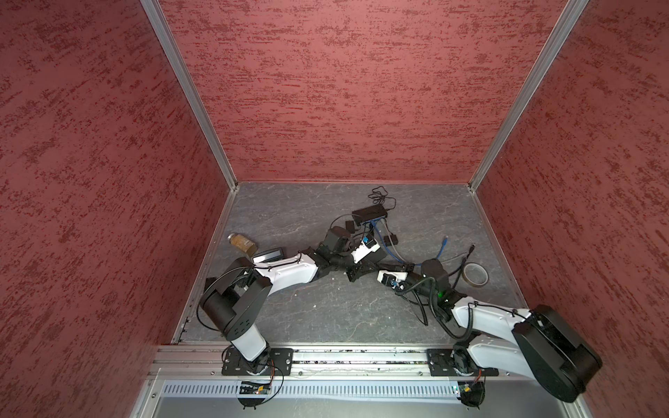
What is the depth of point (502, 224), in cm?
107.2
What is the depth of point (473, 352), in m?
0.63
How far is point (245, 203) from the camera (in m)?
1.16
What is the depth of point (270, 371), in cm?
73.2
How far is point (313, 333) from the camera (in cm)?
80.9
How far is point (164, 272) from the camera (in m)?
0.80
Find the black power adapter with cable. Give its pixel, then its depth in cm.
(378, 194), 119.2 cm
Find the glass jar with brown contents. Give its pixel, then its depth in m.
(246, 246), 0.955 m
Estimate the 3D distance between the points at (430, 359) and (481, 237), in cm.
54.7
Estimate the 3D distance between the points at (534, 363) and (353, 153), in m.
0.91
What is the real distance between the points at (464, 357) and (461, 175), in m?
0.85
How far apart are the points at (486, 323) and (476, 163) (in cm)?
84.8
